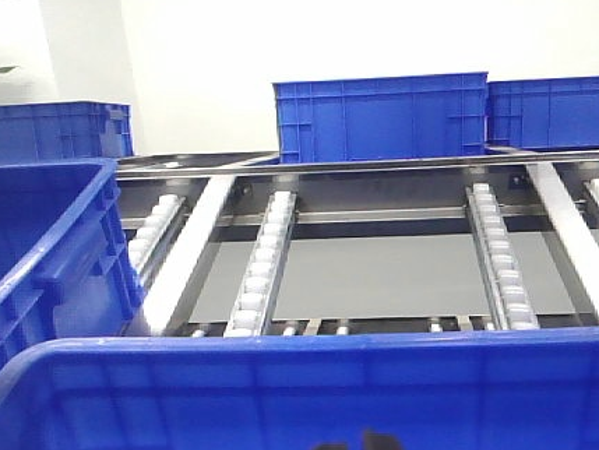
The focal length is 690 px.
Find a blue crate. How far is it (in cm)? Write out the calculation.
Location: (398, 116)
Endpoints: (278, 124), (483, 113)
Size in the image = sqrt((483 - 278)^2 + (124 - 113)^2) = 205 px
Physical size ≈ 41.7 cm
Distance from the camera = focal length * physical size / size in the image = 690 * 41.7 / 205 = 140.4 cm
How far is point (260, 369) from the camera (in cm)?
42.0
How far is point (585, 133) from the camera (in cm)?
171.1
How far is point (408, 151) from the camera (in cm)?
142.5
